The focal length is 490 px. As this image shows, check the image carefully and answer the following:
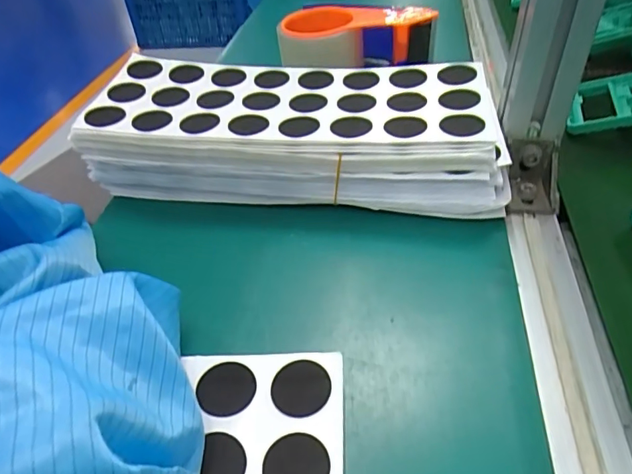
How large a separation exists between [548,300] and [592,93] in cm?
27.9

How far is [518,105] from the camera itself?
0.359m

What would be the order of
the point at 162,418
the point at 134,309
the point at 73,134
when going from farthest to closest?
the point at 73,134 > the point at 134,309 > the point at 162,418

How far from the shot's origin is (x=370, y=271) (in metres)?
0.316

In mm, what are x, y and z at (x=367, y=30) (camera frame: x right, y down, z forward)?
(51, -206, 489)

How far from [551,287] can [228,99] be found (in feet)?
0.888

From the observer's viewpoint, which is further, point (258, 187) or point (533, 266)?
point (258, 187)

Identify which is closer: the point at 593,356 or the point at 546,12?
the point at 593,356

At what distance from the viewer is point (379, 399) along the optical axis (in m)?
0.250

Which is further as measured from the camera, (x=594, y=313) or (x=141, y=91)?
(x=141, y=91)

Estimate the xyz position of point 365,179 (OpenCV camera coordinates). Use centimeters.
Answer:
(3.5, -4.1, 34.4)

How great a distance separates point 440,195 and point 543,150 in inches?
3.51

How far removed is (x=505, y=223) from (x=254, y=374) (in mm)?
205

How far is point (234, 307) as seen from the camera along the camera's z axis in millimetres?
309

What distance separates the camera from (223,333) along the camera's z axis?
0.980 feet

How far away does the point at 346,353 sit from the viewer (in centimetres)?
27.0

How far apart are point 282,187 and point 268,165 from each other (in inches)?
0.80

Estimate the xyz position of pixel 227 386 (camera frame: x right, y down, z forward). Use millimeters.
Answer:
(-45, 76, 245)

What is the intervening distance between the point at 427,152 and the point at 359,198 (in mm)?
59

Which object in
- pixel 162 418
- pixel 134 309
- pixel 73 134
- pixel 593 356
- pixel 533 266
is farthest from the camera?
pixel 73 134

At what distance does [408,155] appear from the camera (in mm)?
328

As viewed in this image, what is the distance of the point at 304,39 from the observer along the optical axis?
0.496m

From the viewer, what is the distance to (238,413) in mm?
234
